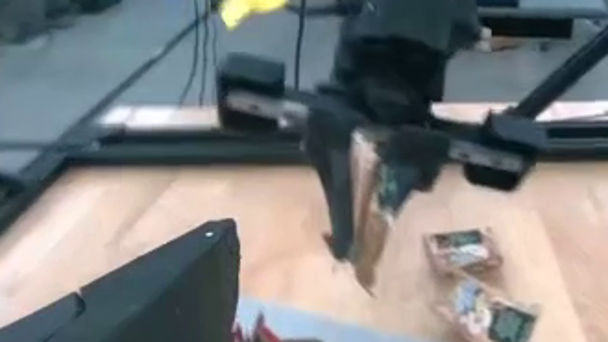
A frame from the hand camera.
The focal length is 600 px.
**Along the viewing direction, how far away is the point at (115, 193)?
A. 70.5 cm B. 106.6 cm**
A.

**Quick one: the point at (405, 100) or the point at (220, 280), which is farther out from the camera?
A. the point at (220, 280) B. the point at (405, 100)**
B.

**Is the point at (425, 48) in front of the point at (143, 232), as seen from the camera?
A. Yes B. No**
A.

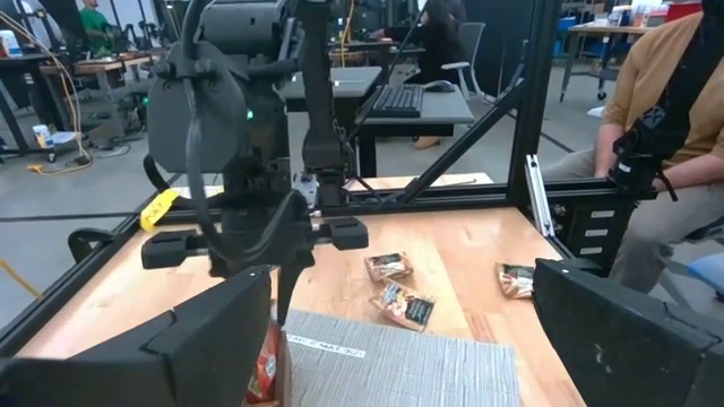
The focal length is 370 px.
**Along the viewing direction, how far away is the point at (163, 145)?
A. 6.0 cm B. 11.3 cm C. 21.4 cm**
C.

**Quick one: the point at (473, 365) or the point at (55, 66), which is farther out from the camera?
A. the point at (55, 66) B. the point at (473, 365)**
A.

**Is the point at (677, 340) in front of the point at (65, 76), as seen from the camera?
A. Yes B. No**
A.

